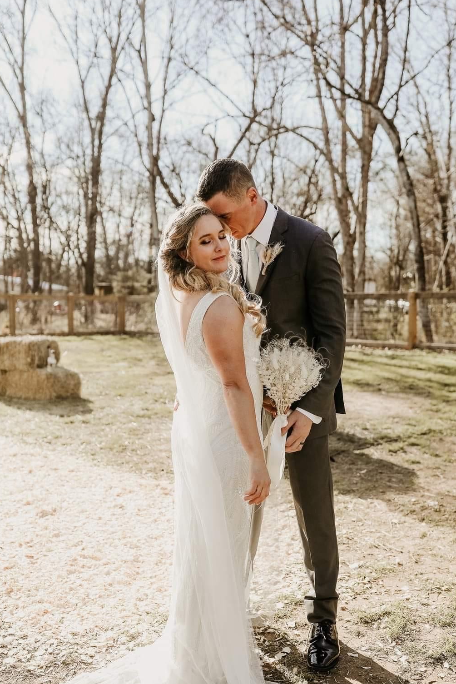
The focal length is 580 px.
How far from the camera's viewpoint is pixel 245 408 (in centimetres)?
216

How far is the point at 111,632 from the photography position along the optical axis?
9.68 feet

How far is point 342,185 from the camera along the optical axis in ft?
51.3

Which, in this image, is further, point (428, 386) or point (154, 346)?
point (154, 346)

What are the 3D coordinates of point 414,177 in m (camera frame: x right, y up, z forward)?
(7.33, 6.45, 22.90)

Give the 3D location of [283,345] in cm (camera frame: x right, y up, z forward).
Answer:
(22, -1, 234)

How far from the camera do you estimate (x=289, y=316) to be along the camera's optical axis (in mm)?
2572

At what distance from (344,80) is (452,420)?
25.3ft

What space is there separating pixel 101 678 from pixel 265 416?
1.27 meters

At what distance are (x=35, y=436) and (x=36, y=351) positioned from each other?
2.42 meters

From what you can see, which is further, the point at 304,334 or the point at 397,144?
the point at 397,144

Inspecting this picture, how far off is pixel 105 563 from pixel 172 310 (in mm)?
2223

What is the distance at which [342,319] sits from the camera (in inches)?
99.6

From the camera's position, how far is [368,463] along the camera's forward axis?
5952 millimetres

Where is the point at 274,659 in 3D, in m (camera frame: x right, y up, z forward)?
(0.21, -1.44, 2.67)

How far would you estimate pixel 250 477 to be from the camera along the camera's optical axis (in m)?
2.21

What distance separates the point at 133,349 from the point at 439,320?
295 inches

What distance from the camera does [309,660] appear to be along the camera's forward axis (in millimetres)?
2580

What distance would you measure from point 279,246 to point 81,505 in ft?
10.9

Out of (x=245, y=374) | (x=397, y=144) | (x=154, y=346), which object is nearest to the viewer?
(x=245, y=374)

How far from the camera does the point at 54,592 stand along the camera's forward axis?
11.2 feet

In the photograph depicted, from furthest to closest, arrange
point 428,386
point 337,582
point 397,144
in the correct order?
point 397,144 → point 428,386 → point 337,582

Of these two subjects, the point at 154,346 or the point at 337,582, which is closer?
the point at 337,582
